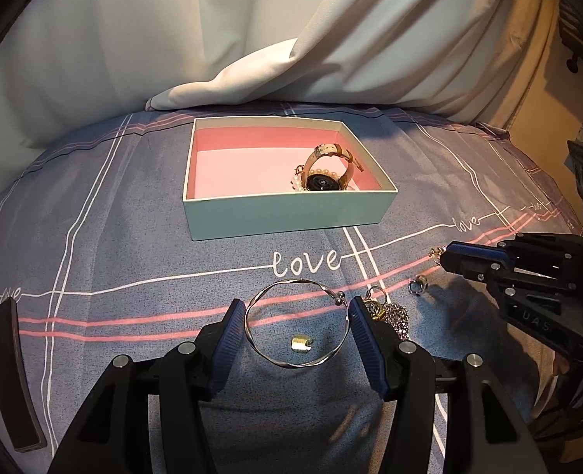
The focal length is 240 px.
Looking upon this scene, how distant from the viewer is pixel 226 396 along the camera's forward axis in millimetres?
126

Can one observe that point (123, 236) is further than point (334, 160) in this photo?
No

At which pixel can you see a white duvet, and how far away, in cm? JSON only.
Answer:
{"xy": [259, 57], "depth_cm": 26.5}

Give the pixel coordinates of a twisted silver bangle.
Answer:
(298, 325)

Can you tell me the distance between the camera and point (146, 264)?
0.18 metres

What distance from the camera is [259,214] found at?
7.74 inches

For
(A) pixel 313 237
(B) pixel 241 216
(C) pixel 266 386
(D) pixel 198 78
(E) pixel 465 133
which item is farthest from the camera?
(E) pixel 465 133

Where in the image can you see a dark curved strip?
(11, 368)

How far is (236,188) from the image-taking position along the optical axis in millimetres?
254

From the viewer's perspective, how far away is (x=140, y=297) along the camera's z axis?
0.16 metres

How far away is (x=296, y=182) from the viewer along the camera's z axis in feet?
0.89

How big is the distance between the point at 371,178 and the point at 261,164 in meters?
0.13

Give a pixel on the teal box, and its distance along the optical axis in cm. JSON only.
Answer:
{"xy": [290, 216], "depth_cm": 20.9}

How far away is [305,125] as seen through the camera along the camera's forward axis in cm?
29.5

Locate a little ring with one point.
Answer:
[418,284]

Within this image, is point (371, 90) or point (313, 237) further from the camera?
point (371, 90)

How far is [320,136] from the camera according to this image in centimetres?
31.4

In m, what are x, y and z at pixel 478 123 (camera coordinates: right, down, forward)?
(0.672, -0.415, 0.592)

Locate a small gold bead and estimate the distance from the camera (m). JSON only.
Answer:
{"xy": [301, 345], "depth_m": 0.156}

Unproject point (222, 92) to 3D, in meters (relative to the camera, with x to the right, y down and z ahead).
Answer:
(-0.102, -0.211, 0.294)

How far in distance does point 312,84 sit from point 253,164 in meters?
0.20

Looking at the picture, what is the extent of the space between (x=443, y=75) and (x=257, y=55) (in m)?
0.42

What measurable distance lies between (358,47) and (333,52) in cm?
3.9
